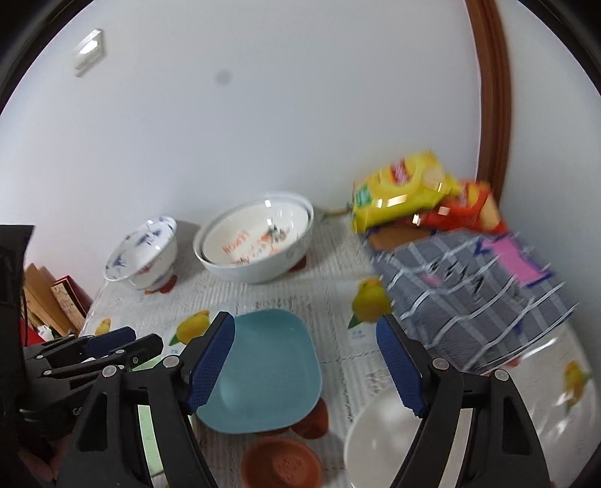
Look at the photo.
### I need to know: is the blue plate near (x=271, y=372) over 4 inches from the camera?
Yep.

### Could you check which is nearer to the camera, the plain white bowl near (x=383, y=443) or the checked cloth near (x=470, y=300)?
The plain white bowl.

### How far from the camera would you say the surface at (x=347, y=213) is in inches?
17.3 inches.

